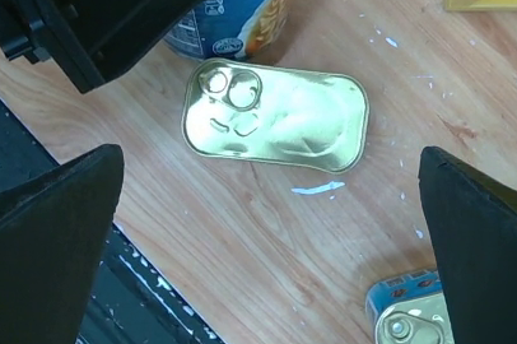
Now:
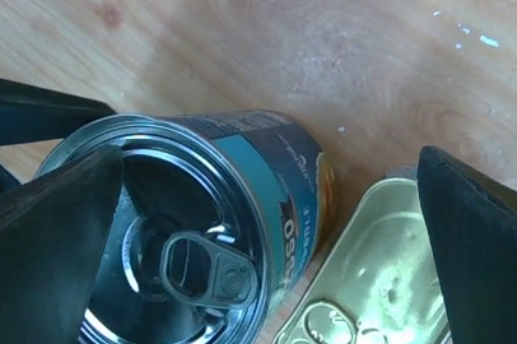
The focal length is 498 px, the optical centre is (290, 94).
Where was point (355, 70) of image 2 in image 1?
[298, 41]
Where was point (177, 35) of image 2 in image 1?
out of view
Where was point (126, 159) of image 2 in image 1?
moved
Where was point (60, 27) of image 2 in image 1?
out of view
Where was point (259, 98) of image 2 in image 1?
hidden
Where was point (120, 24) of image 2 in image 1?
out of view
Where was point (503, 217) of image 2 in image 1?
on the gripper
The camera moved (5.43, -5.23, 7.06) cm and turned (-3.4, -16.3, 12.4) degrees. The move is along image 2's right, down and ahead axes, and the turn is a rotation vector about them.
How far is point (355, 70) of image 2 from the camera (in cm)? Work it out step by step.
Same point in image 1: (298, 41)
Lens distortion: small
Corrected for the turn = (298, 41) rotated by (3.4, 16.3, -12.4) degrees = (428, -8)
Disparity in y = -8 - 70 = -78 px
Pixels from centre = -8 - 94 = -102 px
Depth = (focal length × move down - pixels from centre × move ahead) / disparity = (498 × (-5.23) - (-102) × 7.06) / (-78) = (-2604.54 - (-720.12)) / (-78) = -1884.42 / (-78) = 24.2 cm
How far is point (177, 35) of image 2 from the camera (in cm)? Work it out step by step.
Same point in image 1: out of view, so can't triangulate
Depth ≈ 26.5 cm
